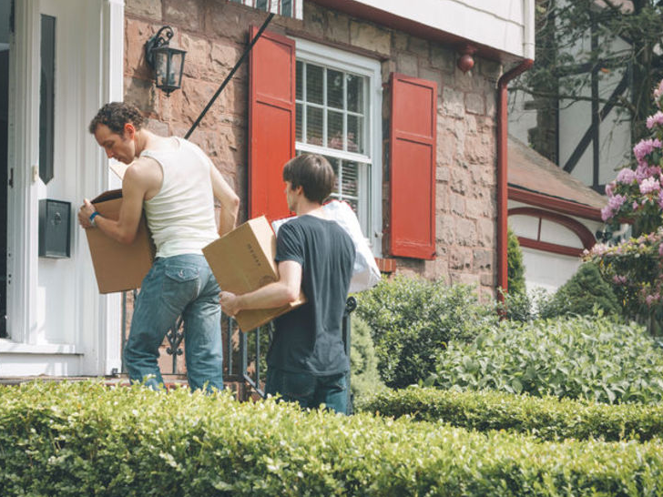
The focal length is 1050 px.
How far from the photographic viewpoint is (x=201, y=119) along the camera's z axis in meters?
7.36

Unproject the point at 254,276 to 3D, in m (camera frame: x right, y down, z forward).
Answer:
(-0.31, 0.11, 4.23)

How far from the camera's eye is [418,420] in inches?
240

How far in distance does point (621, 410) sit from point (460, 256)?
4.35 m

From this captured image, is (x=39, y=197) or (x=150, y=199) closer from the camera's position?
(x=150, y=199)

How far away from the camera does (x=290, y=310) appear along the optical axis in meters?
4.21

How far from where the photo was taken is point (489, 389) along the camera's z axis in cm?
690

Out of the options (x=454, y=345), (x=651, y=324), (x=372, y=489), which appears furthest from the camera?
(x=651, y=324)

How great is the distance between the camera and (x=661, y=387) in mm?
6924

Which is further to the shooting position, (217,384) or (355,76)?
(355,76)

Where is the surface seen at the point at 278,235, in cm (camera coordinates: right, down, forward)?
(-22, -5, 422)

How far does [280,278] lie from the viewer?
417 cm

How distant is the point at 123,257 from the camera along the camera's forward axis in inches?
198

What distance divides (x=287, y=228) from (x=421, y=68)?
5544mm

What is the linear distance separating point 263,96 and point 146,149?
3.09 metres

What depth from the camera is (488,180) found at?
1013 cm

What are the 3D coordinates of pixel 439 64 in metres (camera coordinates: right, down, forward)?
(0.99, -1.69, 9.62)

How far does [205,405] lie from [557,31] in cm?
1808

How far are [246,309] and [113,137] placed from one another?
4.03 feet

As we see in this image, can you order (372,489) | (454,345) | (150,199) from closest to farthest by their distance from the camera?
1. (372,489)
2. (150,199)
3. (454,345)

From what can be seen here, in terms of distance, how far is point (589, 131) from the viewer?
21.6 meters

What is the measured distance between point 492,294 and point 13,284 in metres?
5.09

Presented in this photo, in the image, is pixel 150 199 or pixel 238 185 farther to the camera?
pixel 238 185
